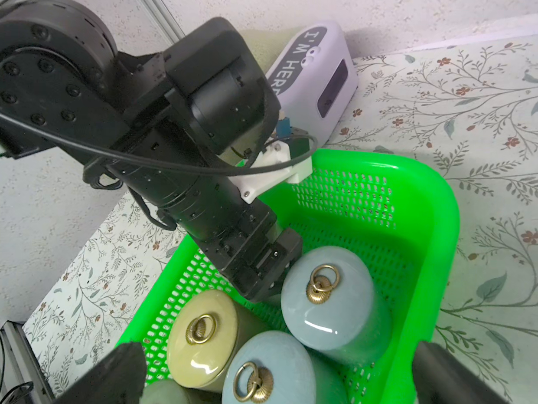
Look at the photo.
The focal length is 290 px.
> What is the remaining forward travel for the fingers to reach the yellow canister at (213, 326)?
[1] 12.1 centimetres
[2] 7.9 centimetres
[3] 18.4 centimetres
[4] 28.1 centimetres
1
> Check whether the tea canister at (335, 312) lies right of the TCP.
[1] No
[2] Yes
2
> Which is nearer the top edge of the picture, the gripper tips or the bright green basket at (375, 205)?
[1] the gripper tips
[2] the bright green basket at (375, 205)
2
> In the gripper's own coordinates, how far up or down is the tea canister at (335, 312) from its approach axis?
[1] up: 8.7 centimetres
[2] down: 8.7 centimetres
2
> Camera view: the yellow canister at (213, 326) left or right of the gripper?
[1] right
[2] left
2
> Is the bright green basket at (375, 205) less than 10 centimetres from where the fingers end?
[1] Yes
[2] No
2
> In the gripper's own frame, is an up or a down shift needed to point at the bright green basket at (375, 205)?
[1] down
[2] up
1
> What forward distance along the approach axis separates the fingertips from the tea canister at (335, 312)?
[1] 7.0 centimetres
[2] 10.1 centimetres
2
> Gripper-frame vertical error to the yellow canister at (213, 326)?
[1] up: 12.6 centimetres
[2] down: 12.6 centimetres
2
